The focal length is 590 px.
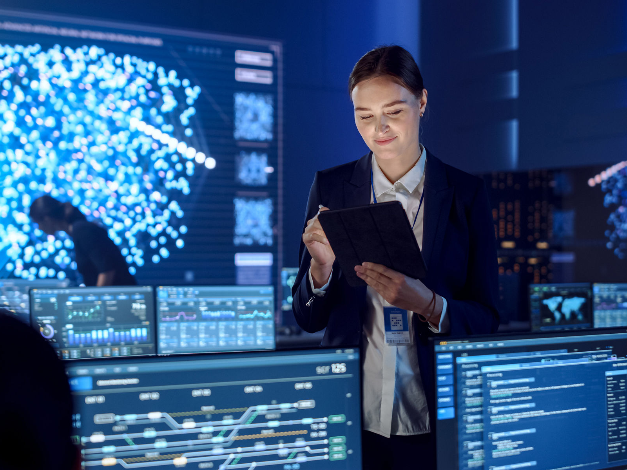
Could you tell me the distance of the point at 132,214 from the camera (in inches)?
179

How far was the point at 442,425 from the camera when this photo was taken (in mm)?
1122

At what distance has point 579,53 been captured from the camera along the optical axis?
4301 mm

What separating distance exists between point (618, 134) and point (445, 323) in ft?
11.7

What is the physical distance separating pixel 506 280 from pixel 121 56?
139 inches

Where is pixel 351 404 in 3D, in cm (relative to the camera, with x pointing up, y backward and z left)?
(-31, -109, -7)

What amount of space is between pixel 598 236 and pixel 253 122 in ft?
9.39

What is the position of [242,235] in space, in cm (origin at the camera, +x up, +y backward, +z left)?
(0, -487, 58)

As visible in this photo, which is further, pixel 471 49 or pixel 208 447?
pixel 471 49

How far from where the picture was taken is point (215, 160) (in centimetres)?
481

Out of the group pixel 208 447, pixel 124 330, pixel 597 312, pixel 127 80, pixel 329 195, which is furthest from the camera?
pixel 127 80

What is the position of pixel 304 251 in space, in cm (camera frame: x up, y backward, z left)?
(-4, -142, 2)

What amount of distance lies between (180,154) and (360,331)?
3727 millimetres

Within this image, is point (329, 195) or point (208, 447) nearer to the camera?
point (208, 447)

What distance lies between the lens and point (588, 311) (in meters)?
3.72

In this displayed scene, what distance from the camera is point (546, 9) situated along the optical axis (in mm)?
4523

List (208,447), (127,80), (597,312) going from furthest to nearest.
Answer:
(127,80)
(597,312)
(208,447)

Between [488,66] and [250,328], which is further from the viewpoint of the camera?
[488,66]

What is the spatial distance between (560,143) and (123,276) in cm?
324

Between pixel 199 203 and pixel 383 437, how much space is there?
3749 millimetres

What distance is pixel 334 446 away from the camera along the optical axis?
1072mm

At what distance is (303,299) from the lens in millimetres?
1321

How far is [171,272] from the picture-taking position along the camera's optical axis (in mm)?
4650
